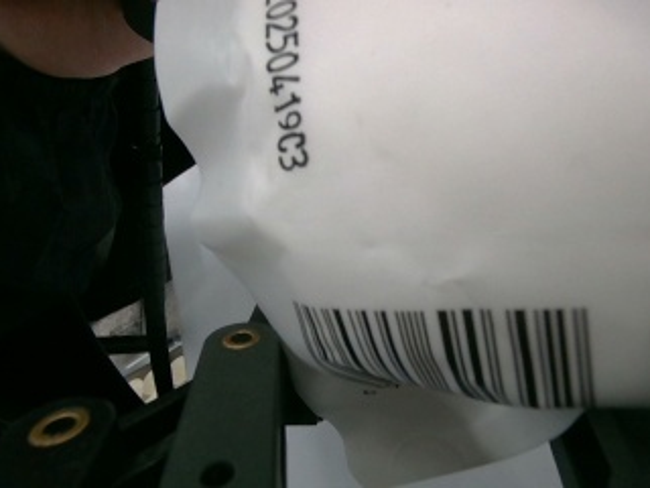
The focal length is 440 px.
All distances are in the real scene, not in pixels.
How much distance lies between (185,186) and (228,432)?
33.7cm

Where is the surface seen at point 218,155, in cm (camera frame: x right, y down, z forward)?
(-1.6, -1.3, 6.7)

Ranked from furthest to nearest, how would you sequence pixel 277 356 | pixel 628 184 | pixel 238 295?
pixel 238 295
pixel 277 356
pixel 628 184

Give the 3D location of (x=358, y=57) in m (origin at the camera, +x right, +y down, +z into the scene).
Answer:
(0.004, -0.022, 0.052)

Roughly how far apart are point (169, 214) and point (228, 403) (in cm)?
31.4

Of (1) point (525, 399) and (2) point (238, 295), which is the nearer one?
(1) point (525, 399)

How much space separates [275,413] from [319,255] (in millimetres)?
25

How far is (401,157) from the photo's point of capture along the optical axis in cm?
5.0

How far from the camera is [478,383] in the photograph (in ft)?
0.171

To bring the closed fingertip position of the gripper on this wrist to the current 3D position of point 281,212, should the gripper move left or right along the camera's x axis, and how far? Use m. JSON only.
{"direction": "left", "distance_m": 0.024}

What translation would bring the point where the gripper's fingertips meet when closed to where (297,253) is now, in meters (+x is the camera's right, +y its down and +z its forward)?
(-0.022, -0.005, -0.053)

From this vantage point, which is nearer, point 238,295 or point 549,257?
point 549,257

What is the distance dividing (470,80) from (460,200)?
0.042ft

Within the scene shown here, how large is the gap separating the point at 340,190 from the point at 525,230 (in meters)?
0.022

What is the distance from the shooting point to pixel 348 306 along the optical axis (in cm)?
5.7

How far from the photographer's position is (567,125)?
0.042 meters

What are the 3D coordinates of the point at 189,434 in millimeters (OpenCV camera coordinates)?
(-18, 25, 61)

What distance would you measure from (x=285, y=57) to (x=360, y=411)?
61 millimetres

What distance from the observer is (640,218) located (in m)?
0.040

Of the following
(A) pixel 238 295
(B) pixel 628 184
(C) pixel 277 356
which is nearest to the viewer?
(B) pixel 628 184

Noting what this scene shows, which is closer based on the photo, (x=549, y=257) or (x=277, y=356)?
(x=549, y=257)

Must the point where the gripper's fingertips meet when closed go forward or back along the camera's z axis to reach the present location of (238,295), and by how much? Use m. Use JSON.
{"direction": "forward", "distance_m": 0.148}

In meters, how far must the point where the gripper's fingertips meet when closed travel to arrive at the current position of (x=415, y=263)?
0.062

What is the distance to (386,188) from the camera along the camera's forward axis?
0.167ft

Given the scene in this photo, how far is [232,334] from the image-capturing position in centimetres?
8.3

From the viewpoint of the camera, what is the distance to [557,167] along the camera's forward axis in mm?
42

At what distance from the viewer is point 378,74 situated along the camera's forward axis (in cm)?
5.0
